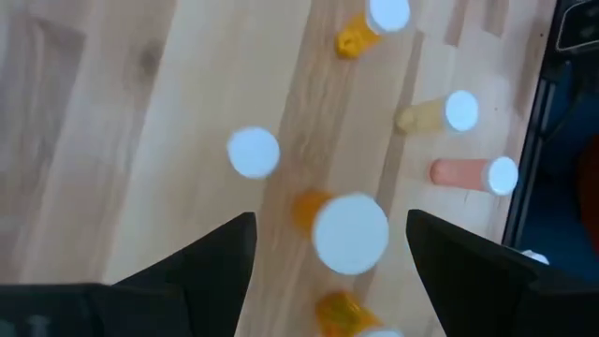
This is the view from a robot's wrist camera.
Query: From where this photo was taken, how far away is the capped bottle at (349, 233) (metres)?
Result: 0.170 m.
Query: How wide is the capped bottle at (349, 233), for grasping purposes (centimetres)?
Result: 4.3 cm.
